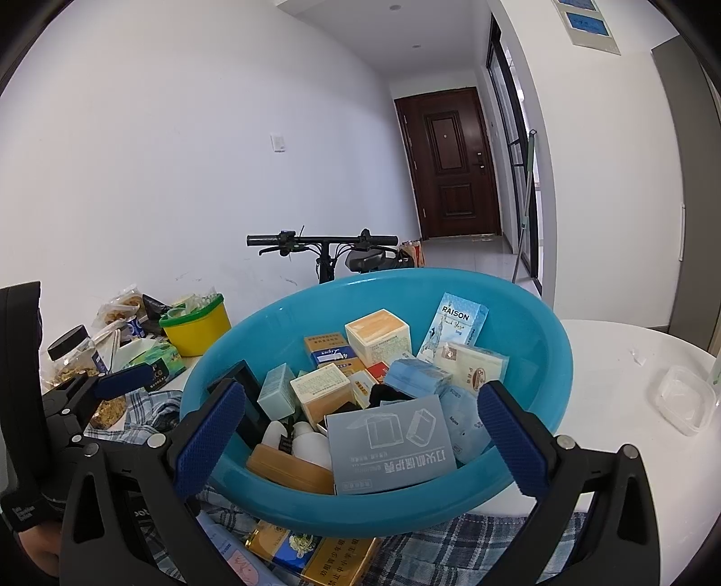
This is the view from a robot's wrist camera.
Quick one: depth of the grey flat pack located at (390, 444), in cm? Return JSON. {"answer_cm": 12.8}
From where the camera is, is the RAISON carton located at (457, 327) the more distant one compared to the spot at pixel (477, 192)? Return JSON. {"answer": false}
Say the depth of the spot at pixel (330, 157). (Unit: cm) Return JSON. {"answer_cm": 163.3}
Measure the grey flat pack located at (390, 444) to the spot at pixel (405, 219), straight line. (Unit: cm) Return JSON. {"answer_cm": 329.0}
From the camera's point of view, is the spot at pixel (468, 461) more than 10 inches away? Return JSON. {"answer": false}
